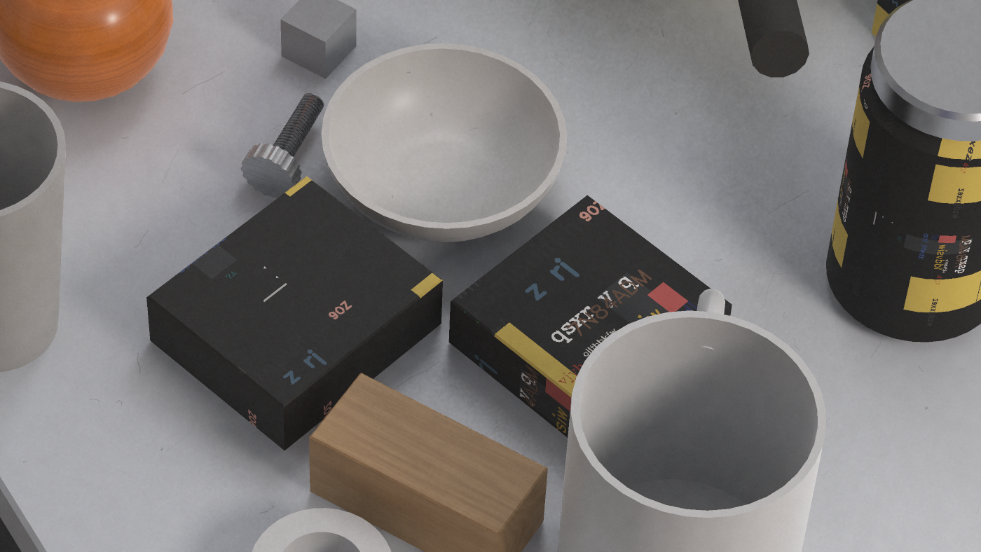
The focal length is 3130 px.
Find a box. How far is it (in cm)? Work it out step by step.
Pixel: (565, 304)
Endpoints: (497, 380), (643, 237)
Apparent span = √((643 - 497)² + (380 - 237)²) = 204 px
Physical span ≈ 8.3 cm
Depth = focal length × physical span / apparent span = 3130 × 8.3 / 204 = 127.3 cm
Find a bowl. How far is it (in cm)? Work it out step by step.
Pixel: (443, 141)
Endpoints: (322, 142), (566, 142)
Apparent span = 566 - 322 = 244 px
Physical span ≈ 9.9 cm
Depth = focal length × physical span / apparent span = 3130 × 9.9 / 244 = 127.0 cm
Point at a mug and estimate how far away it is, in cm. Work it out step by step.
Pixel: (691, 438)
Endpoints: (570, 420), (825, 420)
Apparent span = 825 - 570 = 255 px
Physical span ≈ 9.0 cm
Depth = focal length × physical span / apparent span = 3130 × 9.0 / 255 = 110.5 cm
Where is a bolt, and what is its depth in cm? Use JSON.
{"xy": [279, 158], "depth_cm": 127.1}
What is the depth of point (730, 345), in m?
1.131
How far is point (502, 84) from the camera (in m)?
1.302
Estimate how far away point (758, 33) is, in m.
1.161
